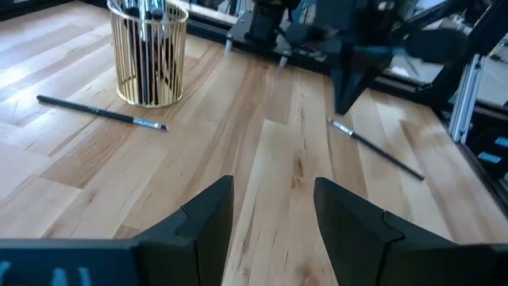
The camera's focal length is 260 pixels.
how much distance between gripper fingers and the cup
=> The gap from the gripper tips to the cup is around 24.0 cm.
